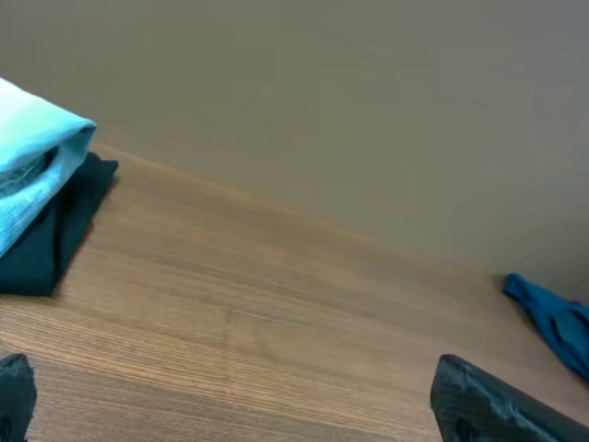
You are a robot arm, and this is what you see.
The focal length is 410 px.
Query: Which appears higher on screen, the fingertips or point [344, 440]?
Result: The fingertips.
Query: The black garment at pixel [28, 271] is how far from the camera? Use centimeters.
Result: 30.3 centimeters.
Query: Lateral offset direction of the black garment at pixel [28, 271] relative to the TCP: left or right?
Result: Left.
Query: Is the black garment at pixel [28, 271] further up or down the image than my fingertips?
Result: Up.
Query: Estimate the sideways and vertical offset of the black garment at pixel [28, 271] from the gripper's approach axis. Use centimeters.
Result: 15.3 centimeters to the left, 8.9 centimeters down.
